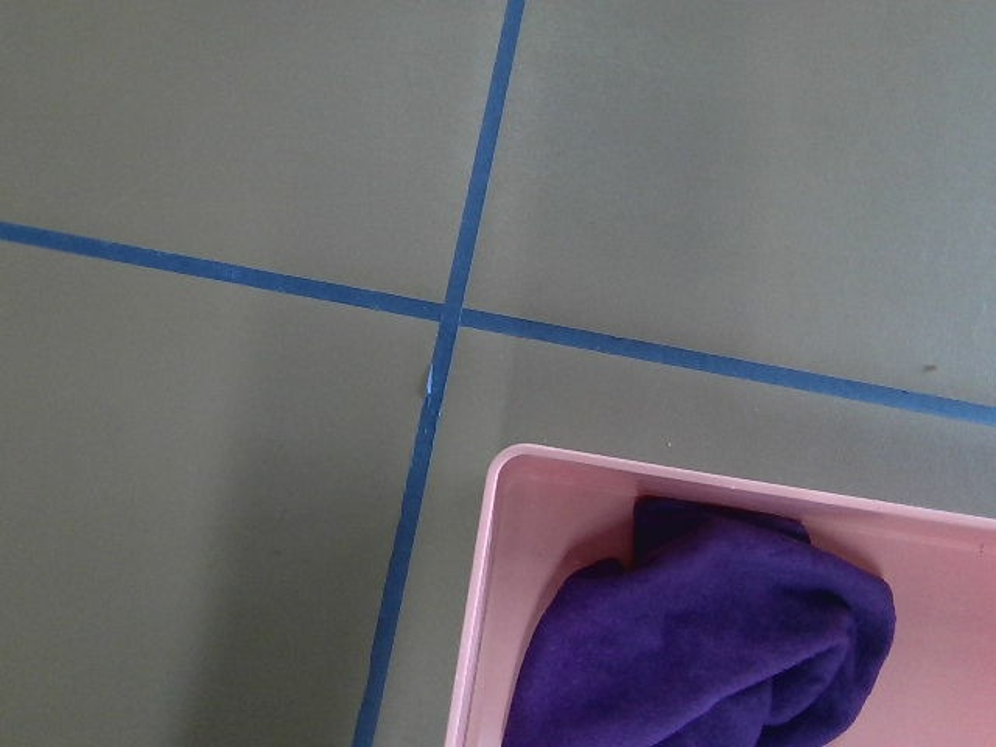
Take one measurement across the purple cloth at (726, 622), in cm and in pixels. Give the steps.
Actual span ≈ 17.8 cm
Edge pixels: (539, 622), (894, 622)
Apparent span = 894 - 539 = 355 px
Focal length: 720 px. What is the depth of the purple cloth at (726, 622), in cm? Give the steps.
Depth = focal length × actual span / apparent span = 720 × 17.8 / 355 = 36.1 cm
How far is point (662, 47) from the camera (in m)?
0.422
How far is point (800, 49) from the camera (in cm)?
42.4
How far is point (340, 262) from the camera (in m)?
0.399
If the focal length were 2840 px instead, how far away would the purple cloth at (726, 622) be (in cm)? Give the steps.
Depth = focal length × actual span / apparent span = 2840 × 17.8 / 355 = 142.4 cm
